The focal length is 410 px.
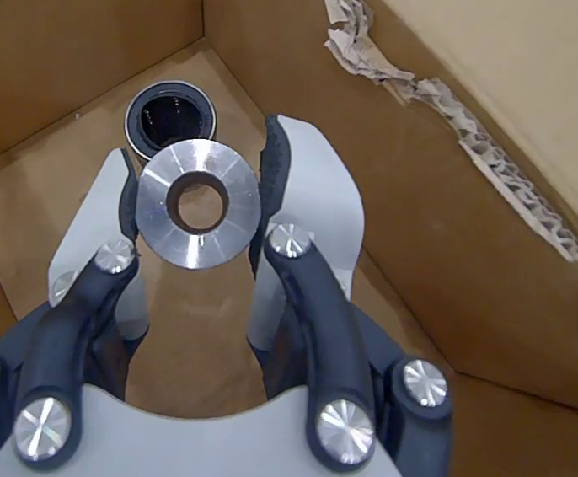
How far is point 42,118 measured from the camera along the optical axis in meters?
0.24

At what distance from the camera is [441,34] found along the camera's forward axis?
5.23 inches

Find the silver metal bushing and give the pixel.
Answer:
[198, 207]

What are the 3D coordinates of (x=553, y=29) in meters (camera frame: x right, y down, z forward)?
(0.088, -0.068, 0.132)

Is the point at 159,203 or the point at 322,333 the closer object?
the point at 322,333

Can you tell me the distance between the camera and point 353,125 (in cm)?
19.5

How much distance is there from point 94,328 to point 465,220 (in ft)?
0.47

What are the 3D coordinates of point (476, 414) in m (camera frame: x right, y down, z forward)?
(0.092, 0.087, 0.234)

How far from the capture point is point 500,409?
0.744 feet

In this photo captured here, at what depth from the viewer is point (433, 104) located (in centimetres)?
14.2

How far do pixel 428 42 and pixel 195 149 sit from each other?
0.287 feet

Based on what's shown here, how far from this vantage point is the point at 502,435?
210 millimetres

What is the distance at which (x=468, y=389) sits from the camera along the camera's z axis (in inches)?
10.15

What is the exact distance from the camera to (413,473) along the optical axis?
2.95 inches

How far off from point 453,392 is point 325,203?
0.21 metres

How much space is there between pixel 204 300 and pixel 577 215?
19.9 cm

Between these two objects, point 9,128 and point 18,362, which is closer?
point 18,362

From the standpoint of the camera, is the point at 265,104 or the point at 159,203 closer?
the point at 159,203
